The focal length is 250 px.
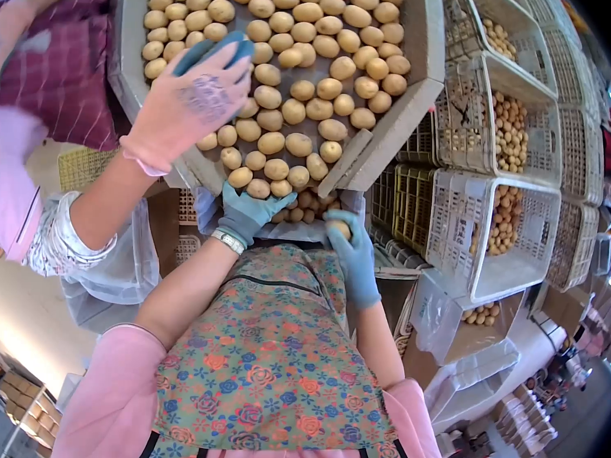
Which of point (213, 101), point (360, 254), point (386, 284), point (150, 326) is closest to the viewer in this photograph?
point (213, 101)

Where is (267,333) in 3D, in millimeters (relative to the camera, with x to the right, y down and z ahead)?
(-46, 137, 309)

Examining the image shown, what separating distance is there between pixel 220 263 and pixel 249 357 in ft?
0.652

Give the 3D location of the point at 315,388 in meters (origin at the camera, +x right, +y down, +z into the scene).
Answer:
(0.018, 0.179, 0.244)

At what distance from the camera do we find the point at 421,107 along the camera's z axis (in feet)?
1.243

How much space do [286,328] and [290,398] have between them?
0.126 metres

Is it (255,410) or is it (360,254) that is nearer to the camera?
(255,410)

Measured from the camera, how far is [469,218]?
62.4 cm

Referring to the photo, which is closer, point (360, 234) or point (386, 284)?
point (360, 234)

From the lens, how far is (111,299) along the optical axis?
67.7 cm

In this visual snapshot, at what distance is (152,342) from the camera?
10.15 inches

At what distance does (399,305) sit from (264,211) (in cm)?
65.2

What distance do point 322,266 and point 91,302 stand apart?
3.404 ft

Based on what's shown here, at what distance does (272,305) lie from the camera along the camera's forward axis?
0.401 m

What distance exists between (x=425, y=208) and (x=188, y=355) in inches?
35.47

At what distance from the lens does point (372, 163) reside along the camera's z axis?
0.422 m

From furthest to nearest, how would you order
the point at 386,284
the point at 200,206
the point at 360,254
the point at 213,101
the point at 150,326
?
the point at 386,284, the point at 200,206, the point at 360,254, the point at 150,326, the point at 213,101

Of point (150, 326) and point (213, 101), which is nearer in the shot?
point (213, 101)

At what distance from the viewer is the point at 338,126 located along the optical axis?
0.469 metres

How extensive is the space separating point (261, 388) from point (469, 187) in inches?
27.53

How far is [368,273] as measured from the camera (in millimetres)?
431

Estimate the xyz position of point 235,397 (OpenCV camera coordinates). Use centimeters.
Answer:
(-6.3, 16.6, 20.1)

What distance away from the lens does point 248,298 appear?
0.409 metres
